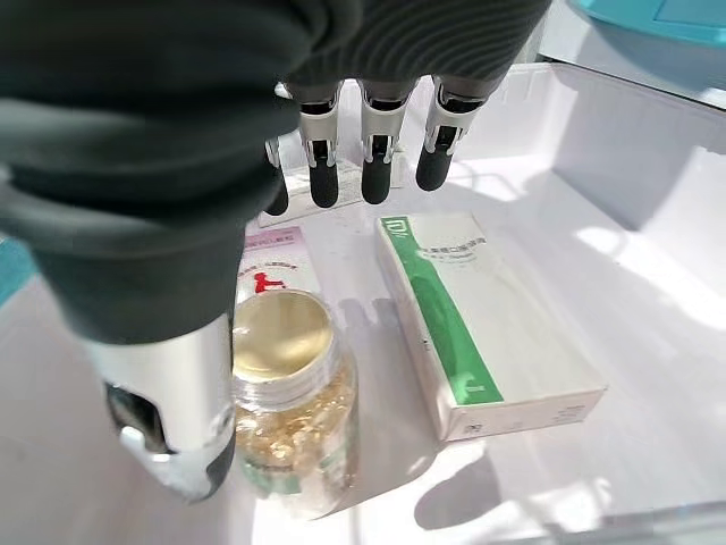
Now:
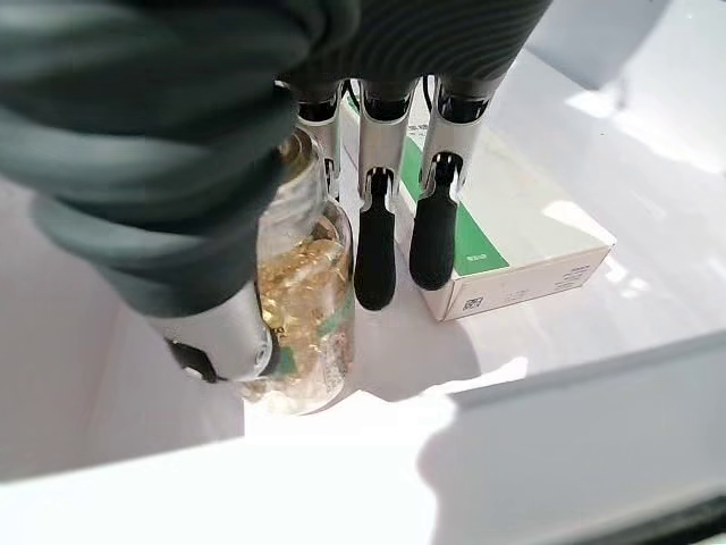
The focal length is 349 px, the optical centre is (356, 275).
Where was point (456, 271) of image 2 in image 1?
[455, 400]
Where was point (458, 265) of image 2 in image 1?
[457, 394]
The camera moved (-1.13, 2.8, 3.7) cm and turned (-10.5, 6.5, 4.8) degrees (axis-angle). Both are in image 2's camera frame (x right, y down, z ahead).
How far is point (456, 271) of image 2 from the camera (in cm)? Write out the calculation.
Match in image 1: (455, 400)
Lens distortion: small
With the camera's turn undone = (455, 400) rotated by (10.5, -6.5, -4.8) degrees = (417, 323)
Shift in y = 323 - 271 = 52 px
Pixels from centre = 323 - 275 = 48 px
Depth = (focal length * move down - pixels from centre * move ahead) / shift = (349 * 2.8 - 48 * 3.7) / 52 = (977.2 - 177.6) / 52 = 799.6 / 52 = 15.4 cm
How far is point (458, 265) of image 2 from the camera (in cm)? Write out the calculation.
Match in image 1: (457, 394)
Lens distortion: small
With the camera's turn undone = (457, 394) rotated by (10.5, -6.5, -4.8) degrees = (418, 317)
Shift in y = 317 - 265 = 52 px
Pixels from centre = 317 - 275 = 42 px
Depth = (focal length * move down - pixels from centre * move ahead) / shift = (349 * 2.8 - 42 * 3.7) / 52 = (977.2 - 155.4) / 52 = 821.8 / 52 = 15.8 cm
